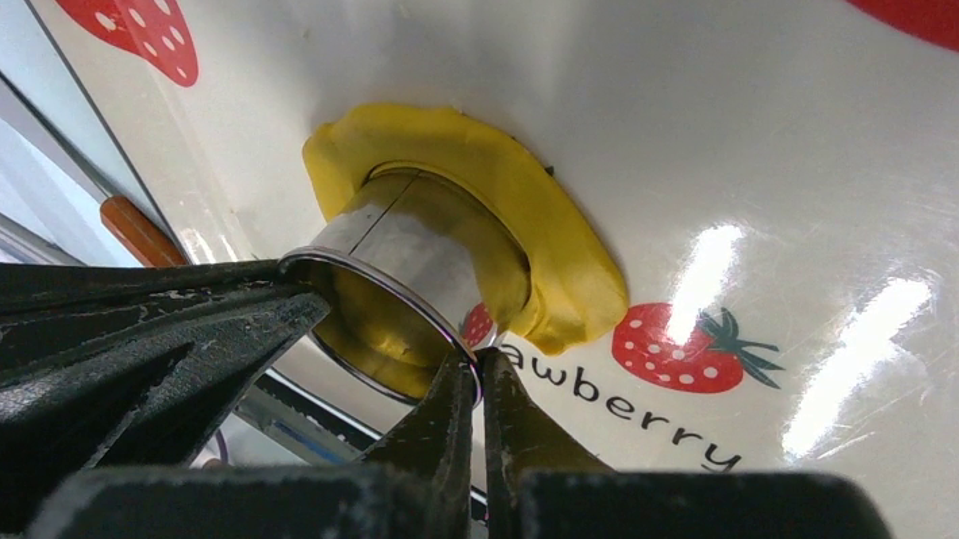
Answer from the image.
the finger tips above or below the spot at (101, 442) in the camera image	above
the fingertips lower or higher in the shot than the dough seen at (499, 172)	lower
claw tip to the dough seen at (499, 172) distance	49 millimeters
